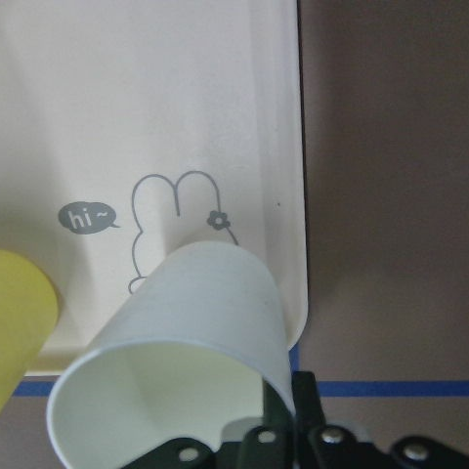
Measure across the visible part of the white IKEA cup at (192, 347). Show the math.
Actual size ≈ 7.6 cm
Opposite edges: (64, 372), (284, 331)
Apparent size = sqrt((284 - 64)^2 + (372 - 331)^2) = 224 px
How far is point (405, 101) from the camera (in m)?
0.19
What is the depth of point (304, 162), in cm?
20.6
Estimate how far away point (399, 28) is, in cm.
18.5
